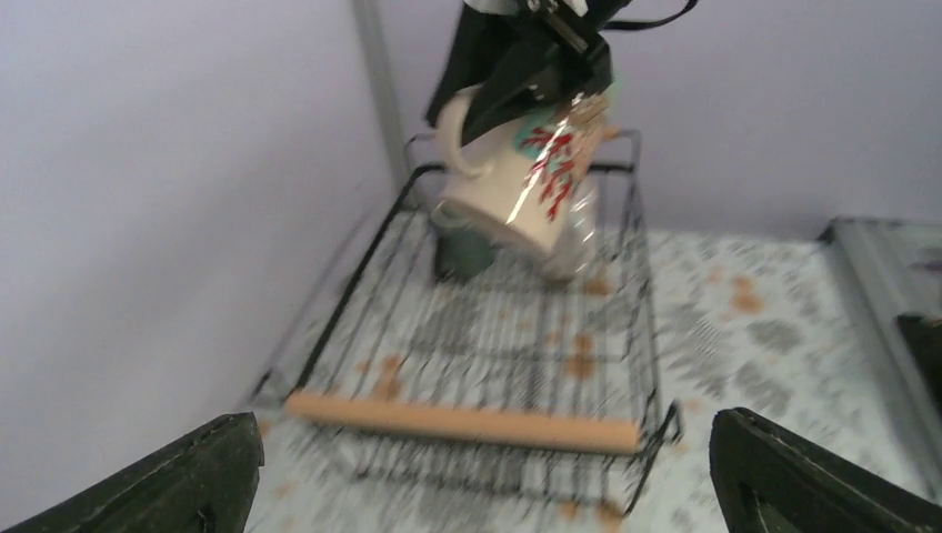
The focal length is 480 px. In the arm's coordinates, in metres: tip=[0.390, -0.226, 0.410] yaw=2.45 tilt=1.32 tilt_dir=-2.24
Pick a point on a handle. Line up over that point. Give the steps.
Handle: pixel (452, 113)
Where the gripper would land: below the image
Error right in the image ≈ -0.019 m
Error up in the image ≈ 0.233 m
Image right, in the arm's axes = (cos(yaw), sin(yaw)) = (cos(2.45), sin(2.45)) = (-0.770, 0.638)
Image up, in the arm's axes = (-sin(yaw), cos(yaw)) = (-0.638, -0.770)
Move = error right * image right + error up * image up = -0.019 * (-0.770, 0.638) + 0.233 * (-0.638, -0.770) = (-0.134, -0.192) m
Goal = tip + move = (0.390, -0.226) + (-0.134, -0.192) = (0.256, -0.418) m
Distance to move = sqrt((-0.134)^2 + (-0.192)^2) = 0.234 m
Lined up before moving (within 0.02 m)? 0.234 >= 0.02, so no
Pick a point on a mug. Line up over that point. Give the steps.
Mug: pixel (508, 191)
Where the gripper would land: below the image
Error right in the image ≈ 0.010 m
Error up in the image ≈ 0.223 m
Image right, in the arm's axes = (cos(yaw), sin(yaw)) = (cos(2.45), sin(2.45)) = (-0.770, 0.638)
Image up, in the arm's axes = (-sin(yaw), cos(yaw)) = (-0.638, -0.770)
Move = error right * image right + error up * image up = 0.010 * (-0.770, 0.638) + 0.223 * (-0.638, -0.770) = (-0.150, -0.165) m
Goal = tip + move = (0.390, -0.226) + (-0.150, -0.165) = (0.240, -0.391) m
Distance to move = sqrt((-0.150)^2 + (-0.165)^2) = 0.223 m
Lined up before moving (within 0.02 m)? 0.223 >= 0.02, so no
